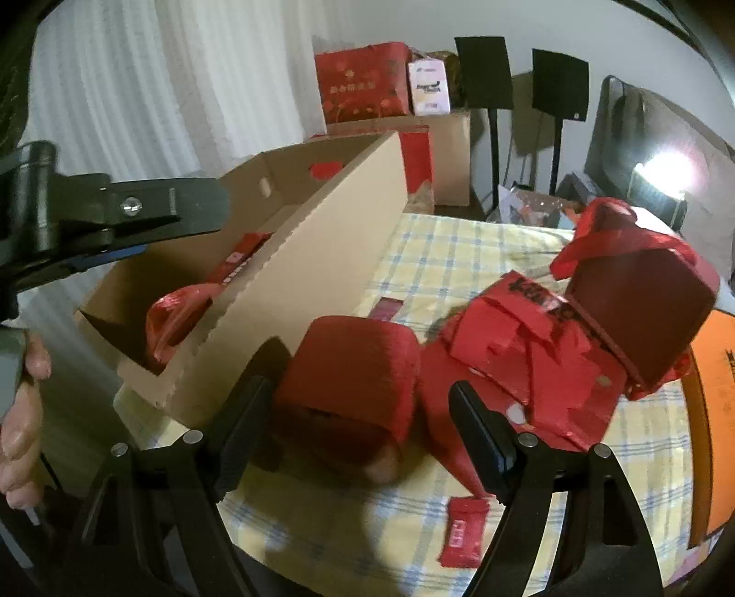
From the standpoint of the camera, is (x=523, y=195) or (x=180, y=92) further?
(x=523, y=195)

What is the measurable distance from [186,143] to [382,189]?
14.24 inches

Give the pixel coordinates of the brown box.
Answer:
[294, 271]

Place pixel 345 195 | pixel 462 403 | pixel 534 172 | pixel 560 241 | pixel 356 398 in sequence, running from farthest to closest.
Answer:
pixel 534 172
pixel 560 241
pixel 345 195
pixel 356 398
pixel 462 403

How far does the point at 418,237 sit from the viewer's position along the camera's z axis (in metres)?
0.334

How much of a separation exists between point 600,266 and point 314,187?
0.410m

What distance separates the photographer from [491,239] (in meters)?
0.310

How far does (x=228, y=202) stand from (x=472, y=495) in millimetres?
196

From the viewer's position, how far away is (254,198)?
409mm

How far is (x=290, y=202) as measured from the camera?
466 millimetres

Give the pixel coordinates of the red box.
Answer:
[353,367]

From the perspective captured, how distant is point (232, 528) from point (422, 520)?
5.00 inches

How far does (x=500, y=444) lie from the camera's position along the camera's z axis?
0.068 meters

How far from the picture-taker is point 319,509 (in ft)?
0.467

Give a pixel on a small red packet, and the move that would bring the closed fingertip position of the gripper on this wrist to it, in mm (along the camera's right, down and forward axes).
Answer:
(461, 530), offset (58, 95, -13)

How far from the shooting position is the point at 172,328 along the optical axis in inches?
6.24

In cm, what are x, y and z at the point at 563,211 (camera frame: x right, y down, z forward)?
(53.9, -24.6, 57.8)

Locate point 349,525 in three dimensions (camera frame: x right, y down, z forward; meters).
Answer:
(-0.006, 0.134, 0.133)

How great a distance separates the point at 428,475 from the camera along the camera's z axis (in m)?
0.150

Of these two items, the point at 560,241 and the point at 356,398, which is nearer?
the point at 356,398
